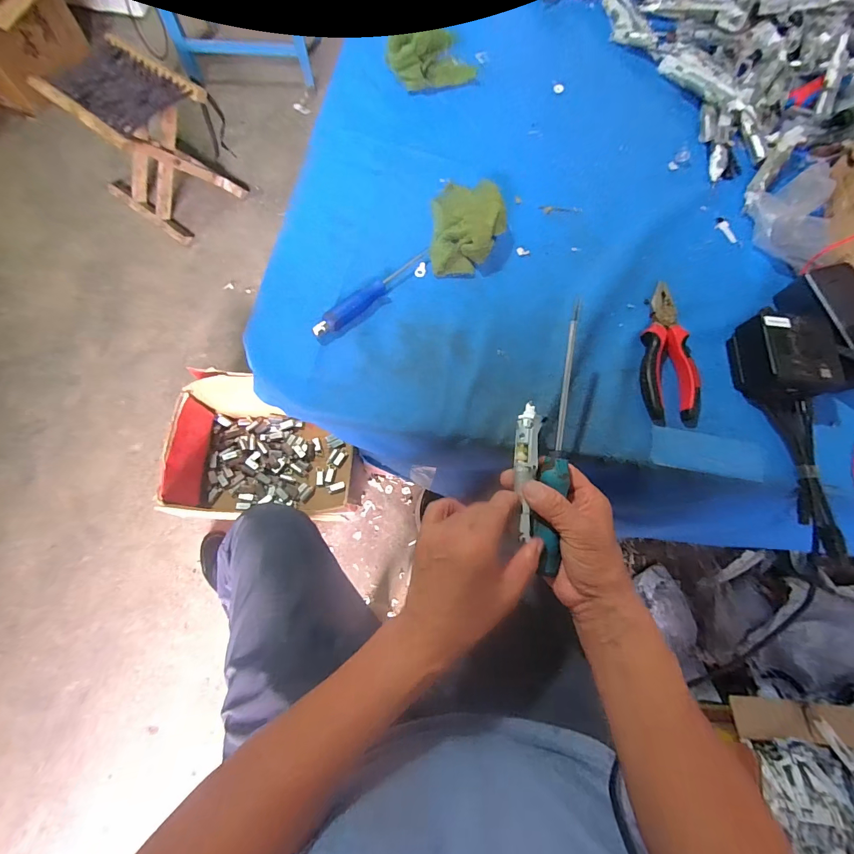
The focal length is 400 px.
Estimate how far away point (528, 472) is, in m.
0.344
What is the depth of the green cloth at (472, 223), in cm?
45.5
